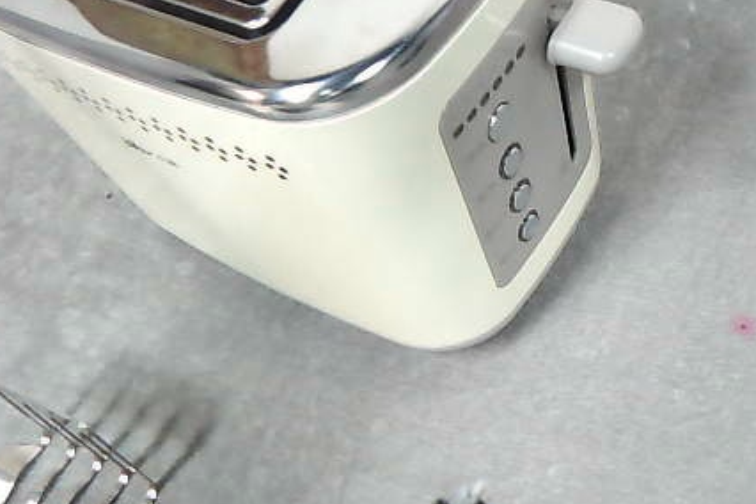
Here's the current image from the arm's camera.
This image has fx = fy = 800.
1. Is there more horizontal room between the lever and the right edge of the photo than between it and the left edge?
No.
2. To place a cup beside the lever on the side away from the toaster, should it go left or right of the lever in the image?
Right.
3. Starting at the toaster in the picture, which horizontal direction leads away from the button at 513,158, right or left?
Left.
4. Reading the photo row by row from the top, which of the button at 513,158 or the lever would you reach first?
The lever.
